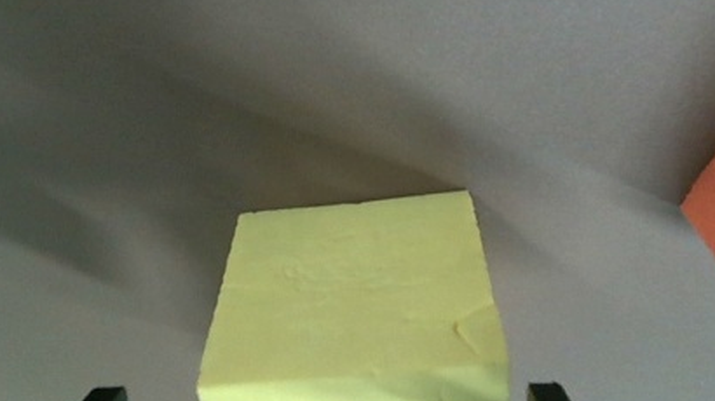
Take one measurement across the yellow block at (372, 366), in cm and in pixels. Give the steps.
Actual size ≈ 5.9 cm
Opposite edges: (200, 376), (508, 359)
Apparent size = √((508 - 200)² + (376 - 359)²) = 308 px
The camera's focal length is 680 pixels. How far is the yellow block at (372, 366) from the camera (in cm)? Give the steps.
Distance from the camera = focal length × actual size / apparent size = 680 × 5.9 / 308 = 13.0 cm
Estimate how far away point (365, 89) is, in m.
0.16
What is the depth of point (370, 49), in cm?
15.4
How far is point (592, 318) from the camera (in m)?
0.20
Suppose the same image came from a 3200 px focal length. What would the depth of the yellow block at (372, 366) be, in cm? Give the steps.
Distance from the camera = focal length × actual size / apparent size = 3200 × 5.9 / 308 = 61.3 cm
